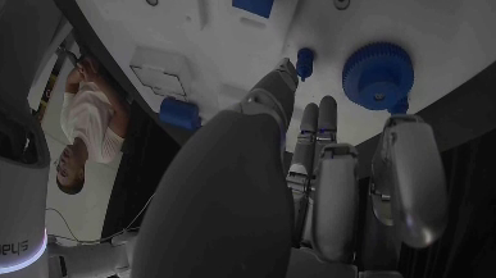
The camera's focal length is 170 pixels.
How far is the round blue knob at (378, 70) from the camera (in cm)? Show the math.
Physical size ~ 4.9 cm
Edges: (371, 109), (385, 41)
Size in pixels = sqrt((385 - 371)**2 + (109 - 41)**2) = 69 px
Distance from the camera = focal length * physical size / size in pixels = 170 * 4.9 / 69 = 12.1 cm
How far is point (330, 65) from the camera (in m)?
0.14
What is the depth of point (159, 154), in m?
1.20
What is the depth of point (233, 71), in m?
0.17
